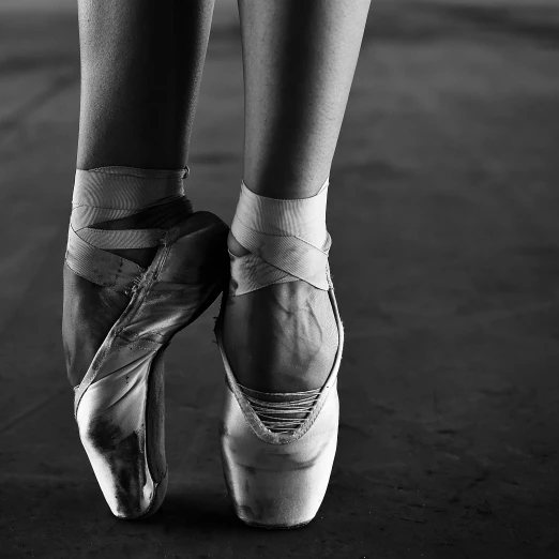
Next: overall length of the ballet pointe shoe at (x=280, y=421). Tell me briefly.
Estimated 21.0 cm.
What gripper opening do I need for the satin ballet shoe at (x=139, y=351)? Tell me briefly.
Looks like 7.5 cm.
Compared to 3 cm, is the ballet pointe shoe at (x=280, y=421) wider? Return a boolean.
True
